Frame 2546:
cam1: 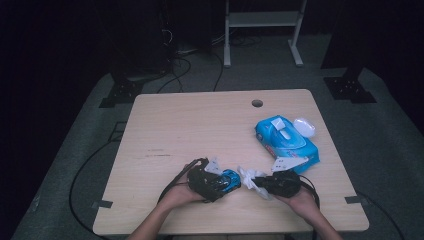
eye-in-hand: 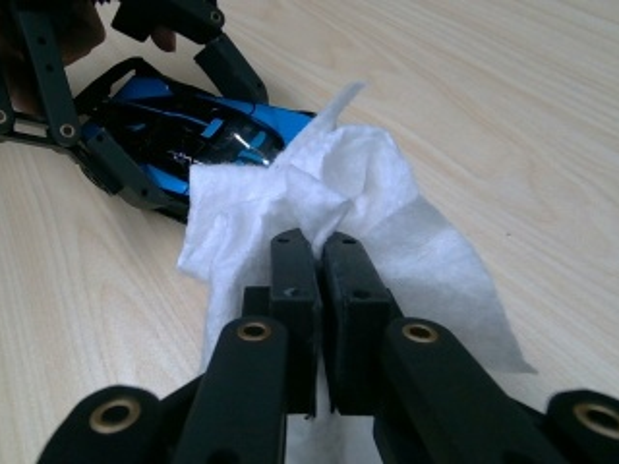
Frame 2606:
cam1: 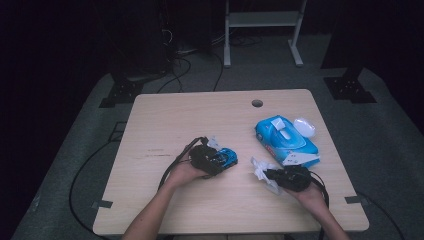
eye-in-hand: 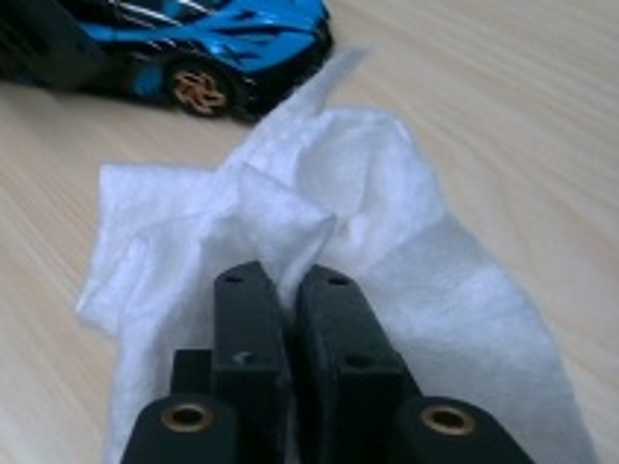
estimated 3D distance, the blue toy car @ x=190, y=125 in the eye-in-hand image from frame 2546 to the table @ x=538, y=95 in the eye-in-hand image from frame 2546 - 17 cm
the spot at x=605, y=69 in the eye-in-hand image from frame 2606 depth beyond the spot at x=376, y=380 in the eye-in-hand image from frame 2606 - 15 cm
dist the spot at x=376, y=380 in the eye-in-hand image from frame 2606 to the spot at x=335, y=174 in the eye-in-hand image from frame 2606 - 7 cm
